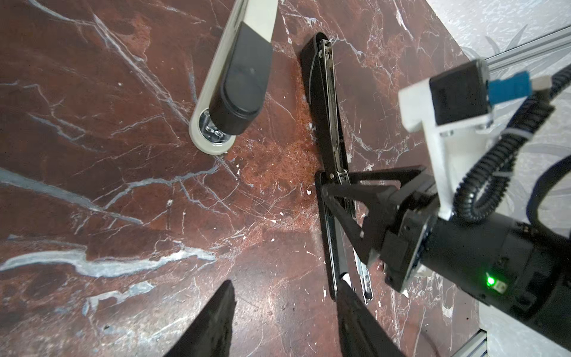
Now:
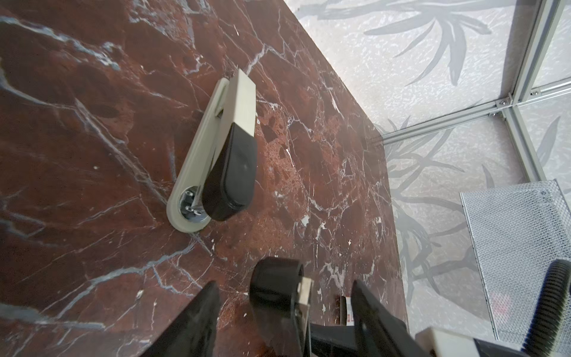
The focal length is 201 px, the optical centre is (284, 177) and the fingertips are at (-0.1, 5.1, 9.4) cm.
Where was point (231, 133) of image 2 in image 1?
[238, 33]
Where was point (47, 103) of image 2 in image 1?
[70, 19]
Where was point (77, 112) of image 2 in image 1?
[97, 28]
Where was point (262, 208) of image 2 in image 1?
[293, 140]
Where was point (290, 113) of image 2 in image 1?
[332, 31]
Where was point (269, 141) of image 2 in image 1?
[304, 65]
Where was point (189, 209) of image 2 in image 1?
[210, 130]
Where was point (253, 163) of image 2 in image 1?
[264, 68]
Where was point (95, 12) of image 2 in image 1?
out of view
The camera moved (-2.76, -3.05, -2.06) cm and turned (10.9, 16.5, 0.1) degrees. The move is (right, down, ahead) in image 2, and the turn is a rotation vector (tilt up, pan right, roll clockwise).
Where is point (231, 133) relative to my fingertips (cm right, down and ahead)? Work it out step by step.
Same point in image 1: (238, 33)
Lens distortion: small
With the camera's turn undone = (238, 33) rotated by (-10.9, -16.5, -0.1) degrees = (180, 73)
Parallax in y = 73 - 133 = -60 px
Pixels from centre = 73 - 177 = -104 px
Depth = (focal length * move down - pixels from centre * move ahead) / parallax = (201 * (-3.05) - (-104) * (-2.06)) / (-60) = (-613.05 - 214.24) / (-60) = -827.29 / (-60) = 13.8 cm
Right of the camera ≈ -3.6 cm
Down from the camera ≈ -2.8 cm
From the fingertips = (right, down, depth) - fingertips = (-3.6, -2.8, 13.8) - (-0.1, 5.1, 9.4) = (-3.5, -7.9, 4.4) cm
Between the fingers? no
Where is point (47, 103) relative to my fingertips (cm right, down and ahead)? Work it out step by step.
Same point in image 1: (70, 19)
Lens distortion: small
With the camera's turn undone = (70, 19) rotated by (-10.9, -16.5, -0.1) degrees = (-55, 21)
Parallax in x = -55 - 47 = -102 px
Pixels from centre = -55 - 284 = -339 px
Depth = (focal length * move right - pixels from centre * move ahead) / parallax = (201 * (-2.76) - (-339) * (-2.06)) / (-102) = (-554.76 - 698.34) / (-102) = -1253.1 / (-102) = 12.3 cm
Right of the camera ≈ -14.6 cm
Down from the camera ≈ -4.3 cm
From the fingertips = (right, down, depth) - fingertips = (-14.6, -4.3, 12.3) - (-0.1, 5.1, 9.4) = (-14.5, -9.4, 2.9) cm
Between the fingers? no
